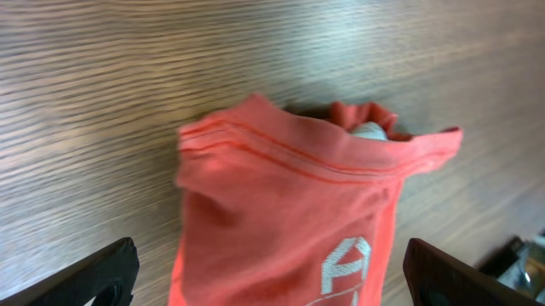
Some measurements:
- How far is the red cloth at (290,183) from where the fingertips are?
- About 53 mm.
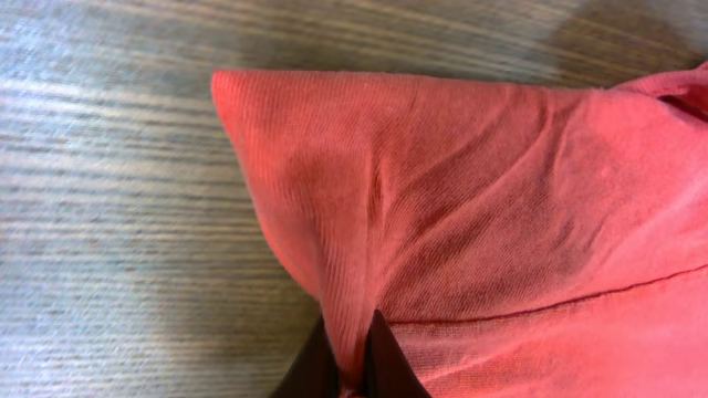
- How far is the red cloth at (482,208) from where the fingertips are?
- About 48 mm.
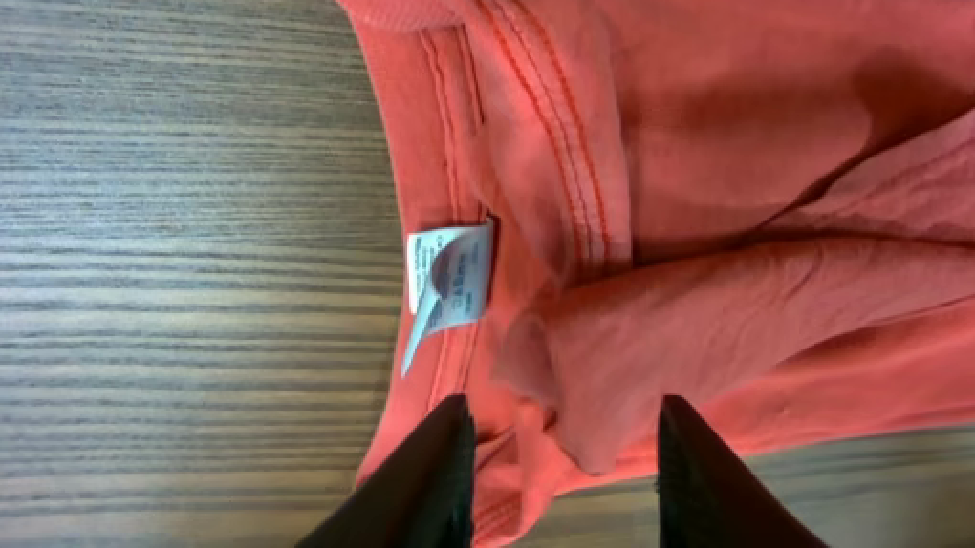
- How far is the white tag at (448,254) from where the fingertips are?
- About 86 mm.
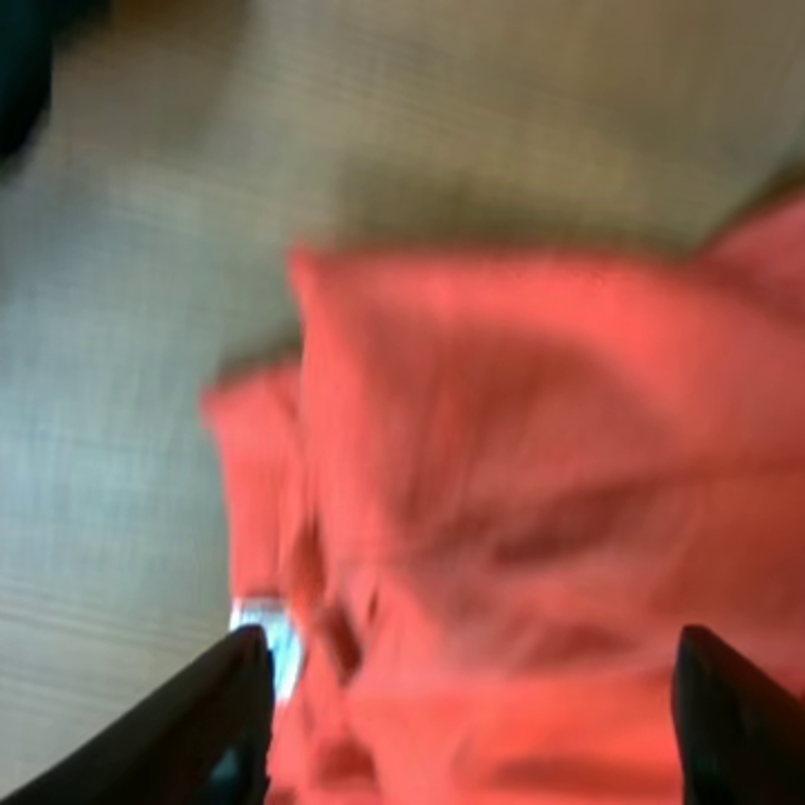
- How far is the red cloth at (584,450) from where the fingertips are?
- About 113 mm.
